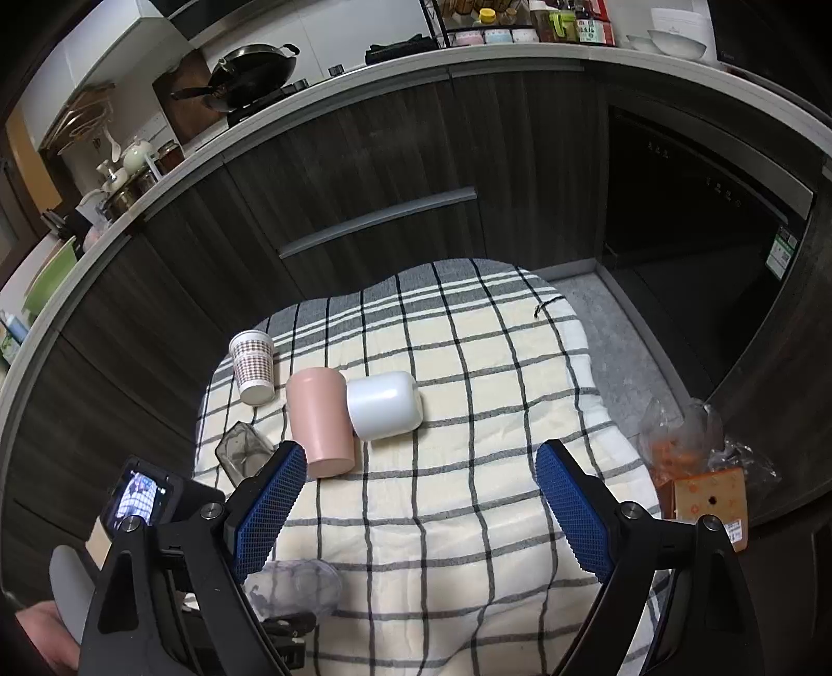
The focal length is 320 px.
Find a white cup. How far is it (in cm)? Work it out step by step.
Location: (382, 404)
Edges: (349, 413), (420, 397)
Span in pixels = √((420 − 349)² + (413 − 397)²) = 73 px
Actual span ≈ 7.1 cm
Distance from the camera = focal length × actual span ÷ span in pixels = 320 × 7.1 ÷ 73 = 31.1 cm
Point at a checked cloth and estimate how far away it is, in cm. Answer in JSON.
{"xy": [455, 562], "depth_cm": 24.7}
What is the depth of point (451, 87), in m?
0.539
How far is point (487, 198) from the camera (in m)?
0.793
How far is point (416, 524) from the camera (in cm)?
27.8
